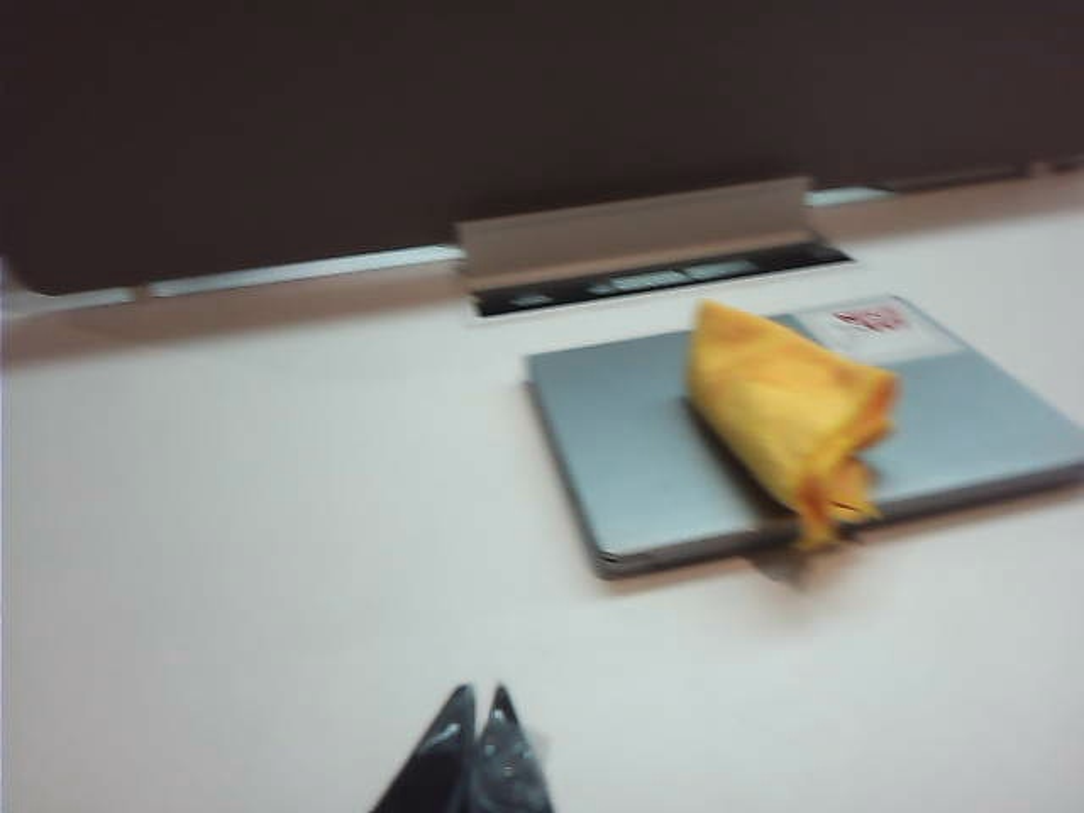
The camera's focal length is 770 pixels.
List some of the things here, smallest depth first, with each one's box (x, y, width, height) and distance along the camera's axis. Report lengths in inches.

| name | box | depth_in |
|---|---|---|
| yellow cloth | [688, 301, 210, 248] | 16.8 |
| gray laptop | [528, 296, 556, 280] | 18.1 |
| black partition panel | [0, 0, 1084, 293] | 26.6 |

